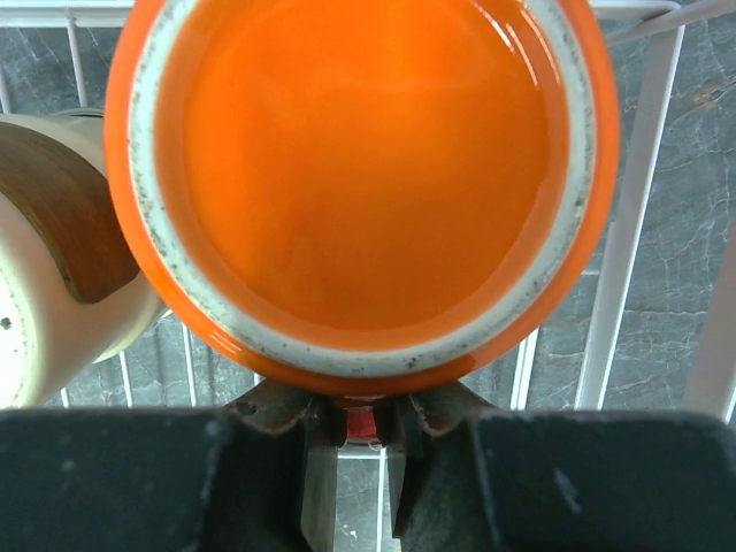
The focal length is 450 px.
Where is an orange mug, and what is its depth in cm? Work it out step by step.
Pixel: (363, 189)
Edges: (113, 198), (610, 198)
Size in pixels = 610 - 113 = 497 px
Physical size ≈ 7.6 cm
Depth = focal length * physical size / size in pixels = 450 * 7.6 / 497 = 6.9 cm
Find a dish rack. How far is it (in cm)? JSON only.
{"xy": [656, 20], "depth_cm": 13.2}
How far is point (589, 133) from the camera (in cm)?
6.6
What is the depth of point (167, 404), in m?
0.237
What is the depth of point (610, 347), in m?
0.224
